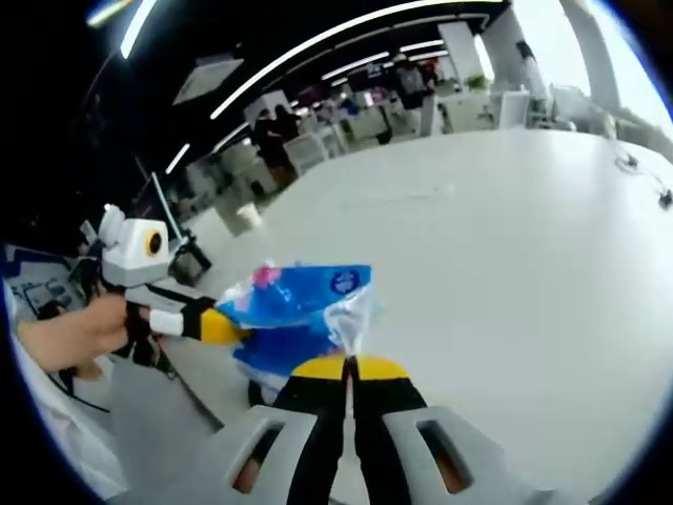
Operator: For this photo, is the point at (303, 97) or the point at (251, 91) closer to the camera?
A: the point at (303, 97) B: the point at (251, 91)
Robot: A
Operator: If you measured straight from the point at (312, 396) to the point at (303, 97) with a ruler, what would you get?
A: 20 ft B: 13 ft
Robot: B
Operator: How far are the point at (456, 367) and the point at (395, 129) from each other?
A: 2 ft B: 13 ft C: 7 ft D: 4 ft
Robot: B
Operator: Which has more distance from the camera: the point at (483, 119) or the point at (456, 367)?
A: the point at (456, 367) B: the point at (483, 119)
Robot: B
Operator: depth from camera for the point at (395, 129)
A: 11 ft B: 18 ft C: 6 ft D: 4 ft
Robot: A
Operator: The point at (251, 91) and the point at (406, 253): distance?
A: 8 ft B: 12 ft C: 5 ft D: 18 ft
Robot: D
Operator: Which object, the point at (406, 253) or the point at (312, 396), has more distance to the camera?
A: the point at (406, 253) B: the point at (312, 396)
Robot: A
